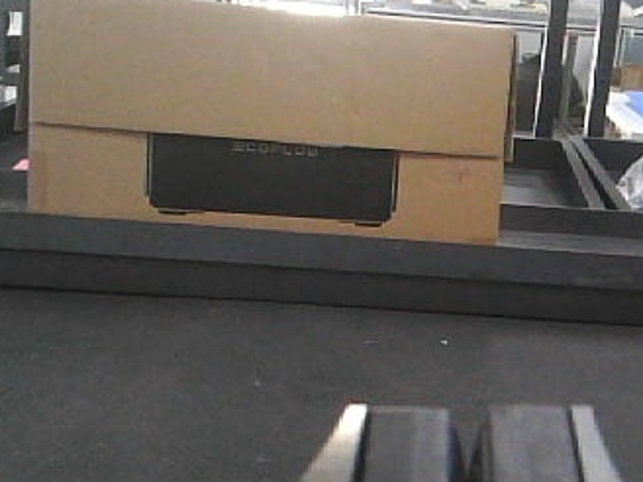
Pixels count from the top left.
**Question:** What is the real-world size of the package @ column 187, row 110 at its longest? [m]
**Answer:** 0.47 meters.

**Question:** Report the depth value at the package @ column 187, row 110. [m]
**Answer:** 0.97 meters.

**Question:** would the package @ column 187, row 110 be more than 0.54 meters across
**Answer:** No.

